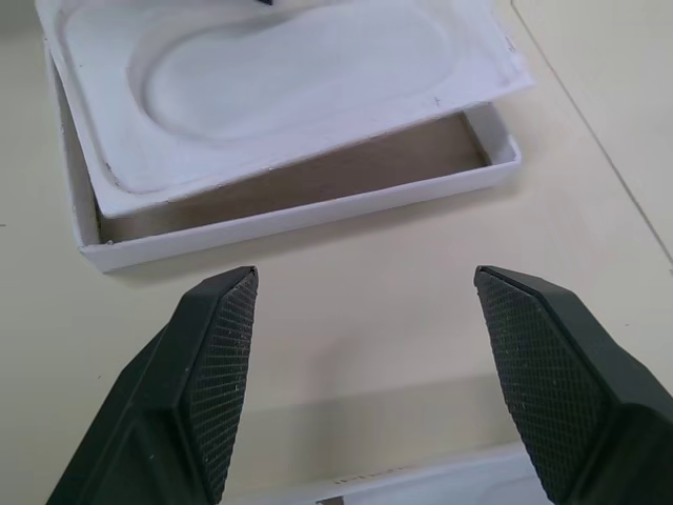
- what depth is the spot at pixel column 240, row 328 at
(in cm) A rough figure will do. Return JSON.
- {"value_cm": 9}
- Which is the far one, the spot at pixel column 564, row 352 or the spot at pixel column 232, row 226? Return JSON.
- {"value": "spot at pixel column 232, row 226"}
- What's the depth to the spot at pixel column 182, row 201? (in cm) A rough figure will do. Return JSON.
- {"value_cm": 17}
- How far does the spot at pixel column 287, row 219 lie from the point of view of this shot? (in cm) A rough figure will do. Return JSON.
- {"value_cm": 17}
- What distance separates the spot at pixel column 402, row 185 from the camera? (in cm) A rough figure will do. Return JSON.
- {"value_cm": 18}
